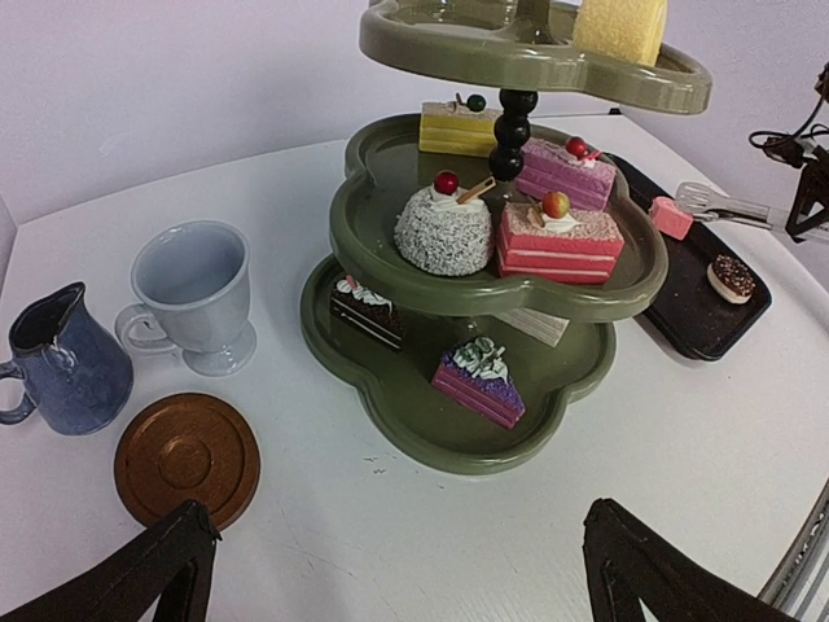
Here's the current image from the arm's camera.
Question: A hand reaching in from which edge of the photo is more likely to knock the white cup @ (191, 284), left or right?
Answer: left

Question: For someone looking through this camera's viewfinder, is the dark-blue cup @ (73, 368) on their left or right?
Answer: left

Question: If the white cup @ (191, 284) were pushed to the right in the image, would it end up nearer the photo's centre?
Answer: yes

